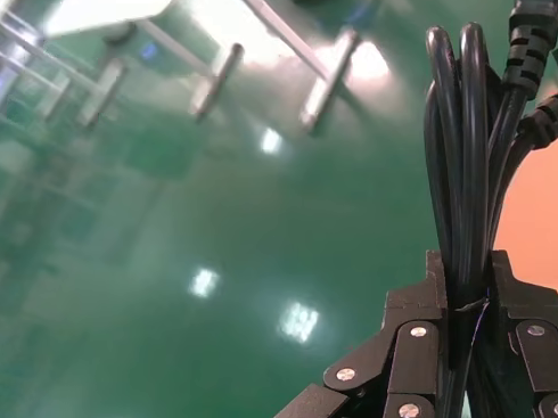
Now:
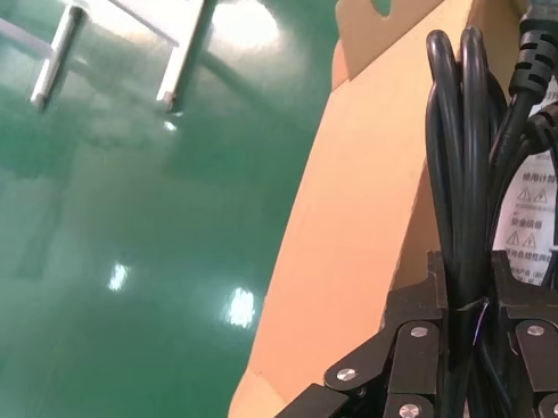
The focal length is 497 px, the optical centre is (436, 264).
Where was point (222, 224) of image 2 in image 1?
[343, 229]
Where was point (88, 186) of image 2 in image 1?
[230, 186]
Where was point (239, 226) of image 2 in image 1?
[358, 231]
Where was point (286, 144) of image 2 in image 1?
[407, 167]
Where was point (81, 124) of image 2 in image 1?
[230, 136]
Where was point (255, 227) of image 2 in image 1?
[372, 233]
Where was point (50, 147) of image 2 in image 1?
[202, 152]
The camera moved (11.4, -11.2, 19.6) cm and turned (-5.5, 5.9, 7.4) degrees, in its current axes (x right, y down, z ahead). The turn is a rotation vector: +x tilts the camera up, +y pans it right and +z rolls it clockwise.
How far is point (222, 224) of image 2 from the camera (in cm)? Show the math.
In image 1: (343, 229)
Lens distortion: small
Corrected for the turn = (343, 229) rotated by (5.5, -5.9, -7.4) degrees = (281, 195)
Disparity in x = 281 - 222 = 59 px
Pixels from centre = 281 - 436 = -155 px
Depth = (focal length * move right - pixels from centre * move ahead) / disparity = (497 * 11.4 - (-155) * 19.6) / 59 = (5665.8 - (-3038)) / 59 = 8703.8 / 59 = 147.5 cm
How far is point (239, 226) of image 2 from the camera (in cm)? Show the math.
In image 1: (358, 231)
Lens distortion: small
Corrected for the turn = (358, 231) rotated by (5.5, -5.9, -7.4) degrees = (297, 196)
Disparity in x = 297 - 239 = 58 px
Pixels from centre = 297 - 436 = -139 px
Depth = (focal length * move right - pixels from centre * move ahead) / disparity = (497 * 11.4 - (-139) * 19.6) / 58 = (5665.8 - (-2724.4)) / 58 = 8390.2 / 58 = 144.7 cm
